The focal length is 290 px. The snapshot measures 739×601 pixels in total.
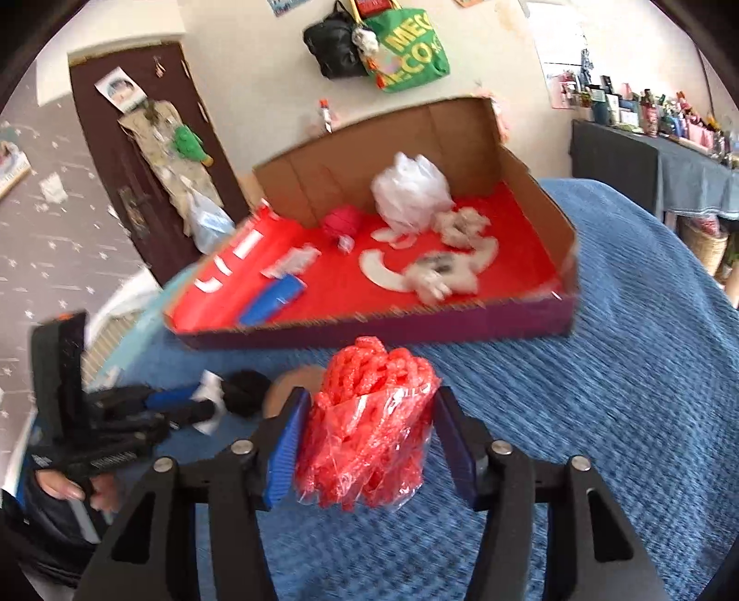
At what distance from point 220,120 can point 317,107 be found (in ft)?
2.063

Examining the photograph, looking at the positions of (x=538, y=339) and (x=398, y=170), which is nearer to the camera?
(x=538, y=339)

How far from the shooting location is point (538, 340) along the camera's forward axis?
153 mm

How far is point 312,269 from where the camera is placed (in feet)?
1.032

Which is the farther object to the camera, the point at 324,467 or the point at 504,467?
the point at 324,467

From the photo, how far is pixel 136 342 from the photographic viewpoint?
1.359 ft

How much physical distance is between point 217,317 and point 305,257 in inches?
5.04

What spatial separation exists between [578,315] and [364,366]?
14.9 centimetres

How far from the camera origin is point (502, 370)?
0.491 ft

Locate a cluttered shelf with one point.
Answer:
[647,116]

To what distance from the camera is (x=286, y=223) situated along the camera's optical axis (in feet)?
1.362

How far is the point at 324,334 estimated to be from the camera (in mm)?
186

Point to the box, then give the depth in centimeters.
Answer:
(416, 324), 15.8 centimeters

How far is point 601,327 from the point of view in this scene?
5.46 inches

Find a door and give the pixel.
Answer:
(115, 146)

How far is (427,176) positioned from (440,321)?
214mm

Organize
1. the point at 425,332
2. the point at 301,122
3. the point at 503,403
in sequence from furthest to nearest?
the point at 301,122
the point at 425,332
the point at 503,403

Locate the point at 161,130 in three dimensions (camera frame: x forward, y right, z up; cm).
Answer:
(84.6, -100.7, 91.9)

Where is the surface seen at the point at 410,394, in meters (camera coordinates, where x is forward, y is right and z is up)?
(0.107, 0.015, -0.028)

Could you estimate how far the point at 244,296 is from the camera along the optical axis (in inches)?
12.34
